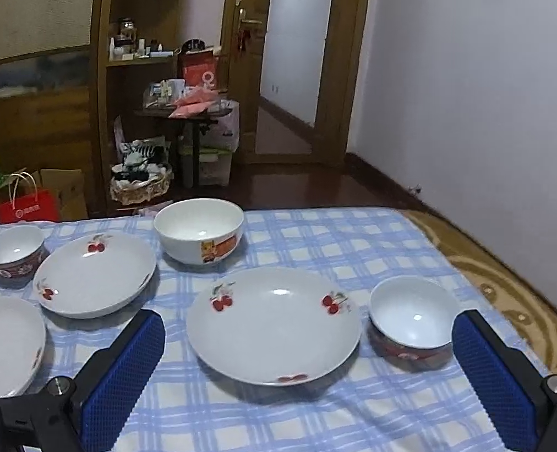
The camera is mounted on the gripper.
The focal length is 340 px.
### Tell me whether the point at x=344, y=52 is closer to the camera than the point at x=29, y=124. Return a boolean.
false

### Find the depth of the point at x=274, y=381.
Estimated at 1.0 feet.

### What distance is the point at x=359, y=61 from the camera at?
Roughly 6.8 feet.

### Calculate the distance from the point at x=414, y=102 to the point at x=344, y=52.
Around 2.2 feet.

